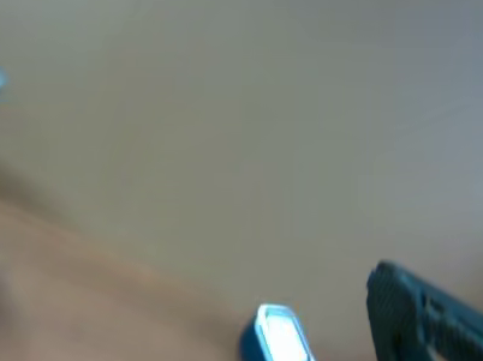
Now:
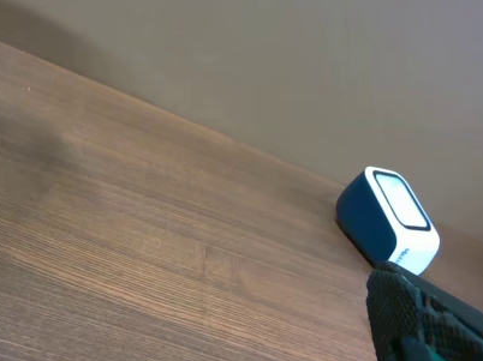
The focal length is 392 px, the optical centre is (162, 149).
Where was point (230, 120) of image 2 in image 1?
[158, 254]
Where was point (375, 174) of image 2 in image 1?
[267, 314]
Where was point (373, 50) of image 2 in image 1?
[271, 207]
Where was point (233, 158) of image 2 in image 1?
[156, 292]
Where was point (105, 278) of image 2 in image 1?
out of view
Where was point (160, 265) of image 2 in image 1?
out of view
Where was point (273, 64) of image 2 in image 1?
[193, 212]
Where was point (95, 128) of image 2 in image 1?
[37, 269]
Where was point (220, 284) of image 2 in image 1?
out of view
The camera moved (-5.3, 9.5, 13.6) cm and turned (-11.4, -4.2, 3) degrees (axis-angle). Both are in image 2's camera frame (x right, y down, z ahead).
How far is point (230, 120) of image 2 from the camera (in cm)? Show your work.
In image 1: (158, 254)
Lens distortion: small
Without the rotation = (158, 254) rotated by (11.4, 4.2, -3) degrees = (190, 173)
Parallax in y = 173 - 120 = 53 px
Pixels from centre = 173 - 149 = 24 px
Depth = (focal length * move down - pixels from centre * move ahead) / parallax = (392 * 9.5 - 24 * 13.6) / 53 = (3724 - 326.4) / 53 = 3397.6 / 53 = 64.1 cm
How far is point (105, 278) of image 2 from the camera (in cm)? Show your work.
In image 1: out of view, so can't triangulate
Depth by eye: about 30.5 cm
